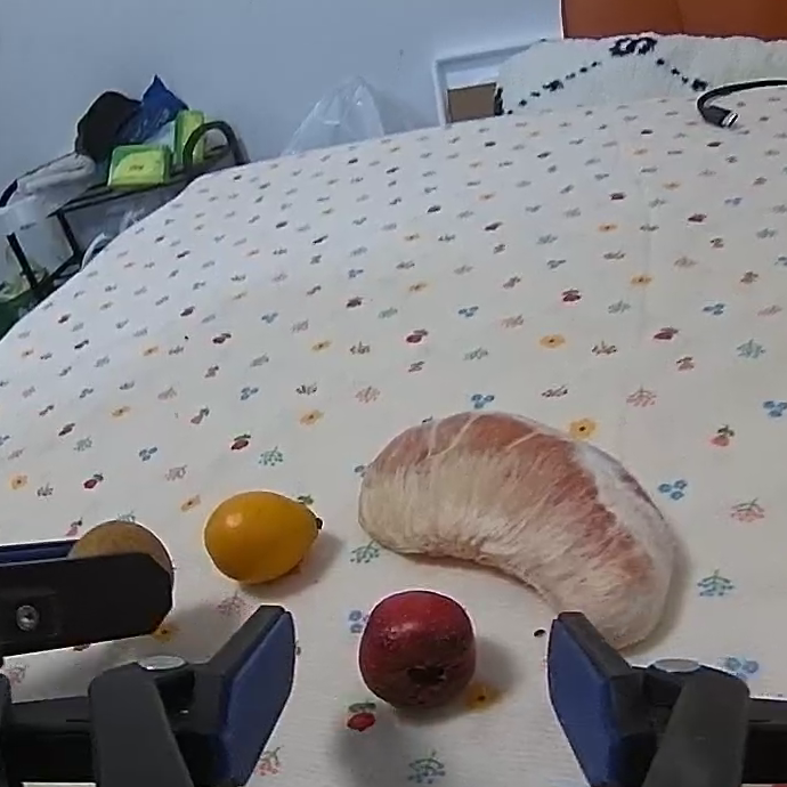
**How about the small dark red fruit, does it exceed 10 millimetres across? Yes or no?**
yes

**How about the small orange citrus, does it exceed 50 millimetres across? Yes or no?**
no

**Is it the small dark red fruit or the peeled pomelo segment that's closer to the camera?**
the small dark red fruit

